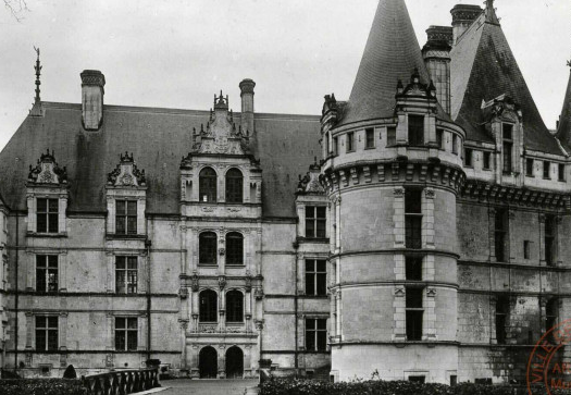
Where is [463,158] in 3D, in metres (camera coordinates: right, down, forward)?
(6.25, -1.37, 32.12)

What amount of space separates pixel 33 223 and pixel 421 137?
21148 mm

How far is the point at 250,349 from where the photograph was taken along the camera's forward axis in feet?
143

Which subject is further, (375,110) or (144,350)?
(144,350)

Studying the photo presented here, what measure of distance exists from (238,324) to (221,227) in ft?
15.4

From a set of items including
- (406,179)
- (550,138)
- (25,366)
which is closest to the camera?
(406,179)

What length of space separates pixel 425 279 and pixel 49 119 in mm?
24434

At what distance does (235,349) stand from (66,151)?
41.8 ft

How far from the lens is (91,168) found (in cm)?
4476

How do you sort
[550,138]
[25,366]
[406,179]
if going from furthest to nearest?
[25,366] → [550,138] → [406,179]

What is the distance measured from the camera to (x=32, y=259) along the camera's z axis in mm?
42489

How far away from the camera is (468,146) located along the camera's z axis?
32458 millimetres

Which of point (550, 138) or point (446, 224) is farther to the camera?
point (550, 138)

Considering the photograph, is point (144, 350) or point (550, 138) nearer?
point (550, 138)

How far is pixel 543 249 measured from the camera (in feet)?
110

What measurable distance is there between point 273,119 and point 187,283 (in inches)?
415

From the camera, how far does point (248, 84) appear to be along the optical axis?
158ft

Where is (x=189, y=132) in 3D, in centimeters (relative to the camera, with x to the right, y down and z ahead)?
(-492, -336, 4709)

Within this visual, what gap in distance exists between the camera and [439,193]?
29.5m

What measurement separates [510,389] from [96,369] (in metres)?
24.0

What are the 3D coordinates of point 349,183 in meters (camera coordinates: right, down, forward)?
(2.07, -0.46, 29.61)

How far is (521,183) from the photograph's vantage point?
33221mm

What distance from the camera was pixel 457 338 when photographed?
100 feet
